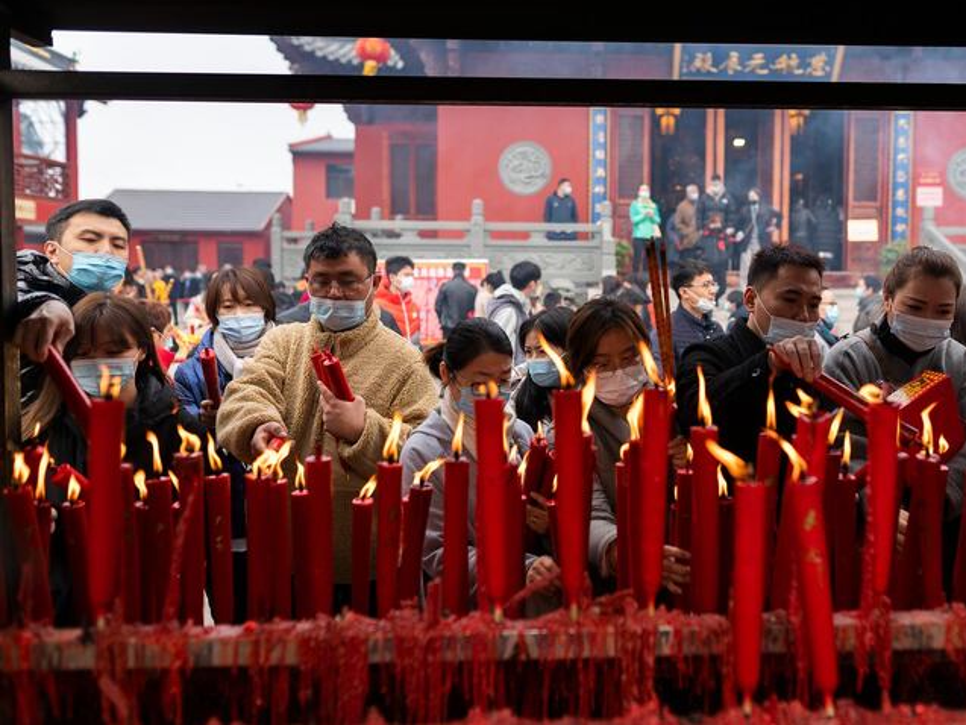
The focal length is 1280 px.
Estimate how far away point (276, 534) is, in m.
2.00
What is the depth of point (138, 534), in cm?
200.9
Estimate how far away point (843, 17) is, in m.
2.32
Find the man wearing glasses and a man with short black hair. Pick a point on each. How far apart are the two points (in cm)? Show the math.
Man wearing glasses: at (314, 404), depth ≈ 297.8 cm
Man with short black hair: at (759, 351), depth ≈ 292.2 cm
Gap in the image plane ≈ 103.8 cm
Depth gap = 297.8 - 292.2 = 5.6 cm
Distance = √(gap in the image plane² + depth gap²) = √(103.8² + 5.6²) = 104.0 cm
